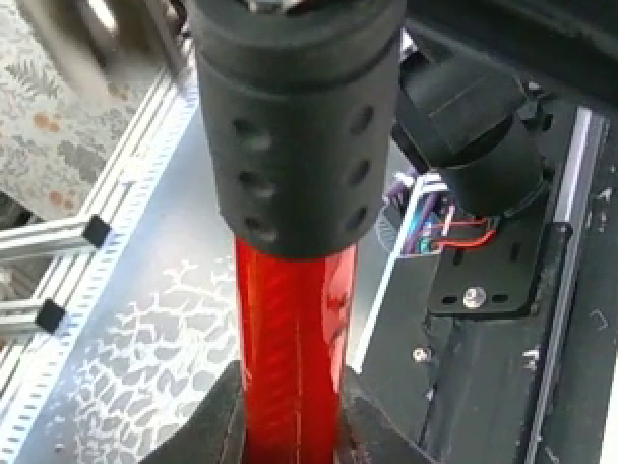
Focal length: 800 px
Find the depth of point (464, 365). Reply in plain English.
Point (464, 365) has a depth from the camera of 0.481m.
How far away does point (537, 277) sit from the point where this was shot? Reply in plain English.
From the lens, point (537, 277) is about 0.489m away.
i need the depth for point (98, 145)
Reply in plain English.
Seen from the camera, point (98, 145) lies at a depth of 2.268m.
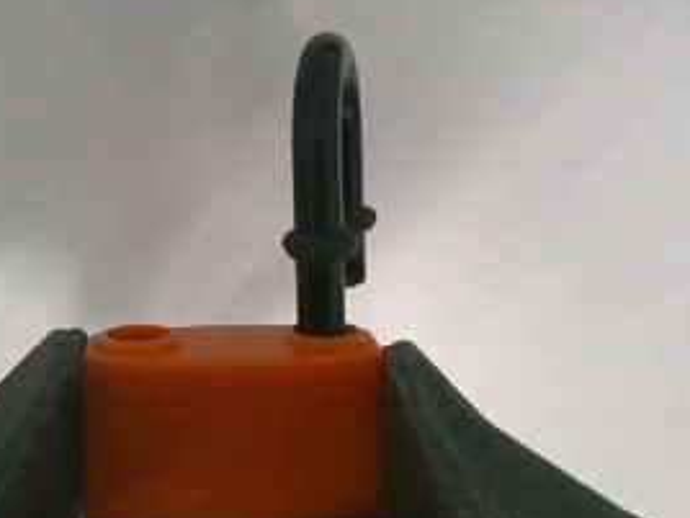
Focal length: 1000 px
Find the depth of point (99, 493). Reply in plain English.
Point (99, 493) has a depth from the camera of 0.127m.
How far away does point (632, 444) sit from the point where this was shot? Reply in plain English.
From the lens, point (632, 444) is about 0.238m away.
i need the depth for point (503, 197)
Reply in plain English.
Seen from the camera, point (503, 197) lies at a depth of 0.204m.
